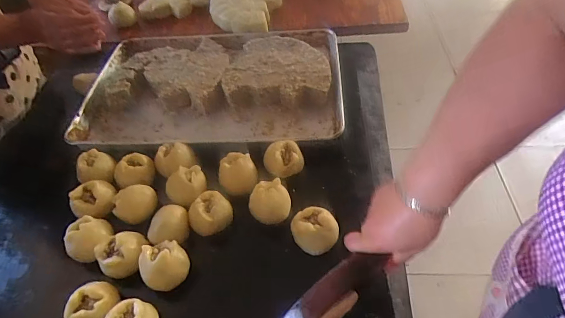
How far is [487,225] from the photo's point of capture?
1199 millimetres

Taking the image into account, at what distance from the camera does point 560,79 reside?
1.087 ft

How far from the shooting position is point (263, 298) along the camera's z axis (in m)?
0.613

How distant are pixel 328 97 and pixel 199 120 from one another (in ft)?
1.016

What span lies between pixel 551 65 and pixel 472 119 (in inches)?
3.15

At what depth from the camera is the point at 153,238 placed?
59.7 cm

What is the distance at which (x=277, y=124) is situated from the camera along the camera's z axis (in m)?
0.814

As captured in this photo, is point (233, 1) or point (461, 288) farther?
point (461, 288)

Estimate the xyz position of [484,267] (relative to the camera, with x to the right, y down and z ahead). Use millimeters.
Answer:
(681, 365, 1205)

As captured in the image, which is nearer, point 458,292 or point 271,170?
point 271,170

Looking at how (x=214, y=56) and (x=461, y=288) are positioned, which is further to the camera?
(x=461, y=288)

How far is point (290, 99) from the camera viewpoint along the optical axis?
810 millimetres

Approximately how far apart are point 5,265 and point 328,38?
878 mm

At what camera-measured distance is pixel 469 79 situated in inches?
14.62

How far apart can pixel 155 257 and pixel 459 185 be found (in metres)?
0.448

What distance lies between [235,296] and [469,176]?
41.9cm

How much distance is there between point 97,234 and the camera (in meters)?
0.599

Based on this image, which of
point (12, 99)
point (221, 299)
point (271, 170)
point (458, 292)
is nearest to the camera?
point (221, 299)

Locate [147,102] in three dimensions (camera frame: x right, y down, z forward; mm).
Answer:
(-343, -142, 908)

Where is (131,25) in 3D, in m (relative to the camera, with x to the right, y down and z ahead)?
(-0.460, -0.406, 1.089)

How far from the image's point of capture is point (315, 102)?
0.813m

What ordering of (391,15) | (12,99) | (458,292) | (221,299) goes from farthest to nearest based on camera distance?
(458,292), (391,15), (12,99), (221,299)

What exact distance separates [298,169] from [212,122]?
27.6 cm
